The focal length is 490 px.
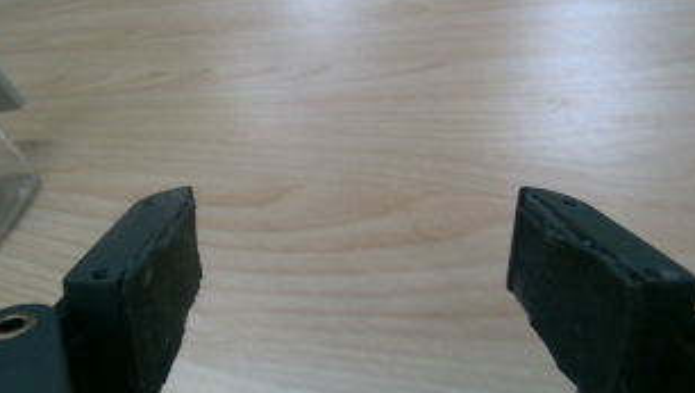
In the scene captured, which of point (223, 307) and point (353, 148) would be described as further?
point (353, 148)

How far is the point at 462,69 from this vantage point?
0.839 ft

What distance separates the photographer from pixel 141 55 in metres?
0.348

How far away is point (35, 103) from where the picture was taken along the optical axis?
1.083 feet

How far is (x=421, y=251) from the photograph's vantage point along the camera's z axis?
0.593ft

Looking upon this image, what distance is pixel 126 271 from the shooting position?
0.228ft

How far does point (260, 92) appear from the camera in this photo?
0.278 m

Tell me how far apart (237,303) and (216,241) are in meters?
0.034

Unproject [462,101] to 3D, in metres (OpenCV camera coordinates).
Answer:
(0.054, -0.045, 0.237)

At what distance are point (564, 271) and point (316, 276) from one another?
10.8 centimetres

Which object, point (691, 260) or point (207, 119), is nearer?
point (691, 260)

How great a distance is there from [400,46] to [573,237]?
0.218 m

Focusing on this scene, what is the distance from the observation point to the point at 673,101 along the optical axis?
0.212 metres

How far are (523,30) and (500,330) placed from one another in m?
0.180

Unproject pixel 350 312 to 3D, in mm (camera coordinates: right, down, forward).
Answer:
(1, 39, 168)

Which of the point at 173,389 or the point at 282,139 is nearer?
the point at 173,389

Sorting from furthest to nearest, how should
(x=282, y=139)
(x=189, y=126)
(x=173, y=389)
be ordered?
1. (x=189, y=126)
2. (x=282, y=139)
3. (x=173, y=389)

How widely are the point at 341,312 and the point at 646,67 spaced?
17.9cm

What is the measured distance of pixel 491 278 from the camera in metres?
0.168

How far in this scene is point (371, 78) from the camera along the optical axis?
26.5 centimetres

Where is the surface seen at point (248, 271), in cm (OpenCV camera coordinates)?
(-3.8, 2.9, 18.8)

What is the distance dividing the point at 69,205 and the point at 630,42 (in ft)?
0.940

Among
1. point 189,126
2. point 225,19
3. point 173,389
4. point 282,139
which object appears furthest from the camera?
point 225,19
